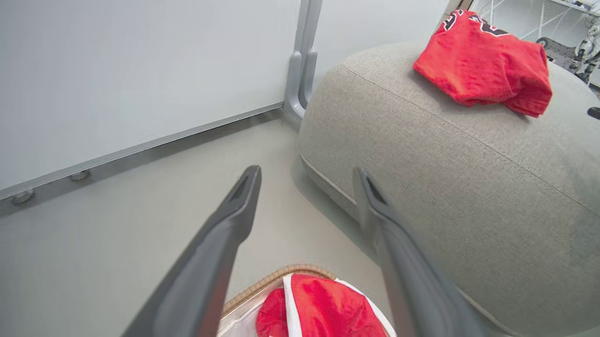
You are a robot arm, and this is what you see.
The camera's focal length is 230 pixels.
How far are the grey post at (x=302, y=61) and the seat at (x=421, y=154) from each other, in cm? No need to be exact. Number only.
49

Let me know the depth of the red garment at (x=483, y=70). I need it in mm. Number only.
295

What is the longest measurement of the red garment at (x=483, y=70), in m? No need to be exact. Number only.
0.18

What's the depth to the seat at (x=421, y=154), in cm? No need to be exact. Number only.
33

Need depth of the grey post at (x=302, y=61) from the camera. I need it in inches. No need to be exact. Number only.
27

